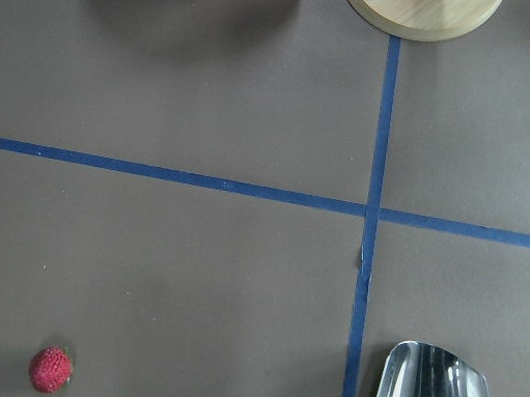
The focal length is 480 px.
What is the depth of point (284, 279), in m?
0.383
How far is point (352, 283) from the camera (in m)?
0.380
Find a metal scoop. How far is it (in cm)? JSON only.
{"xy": [423, 374], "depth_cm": 35.2}
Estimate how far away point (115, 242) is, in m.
0.398
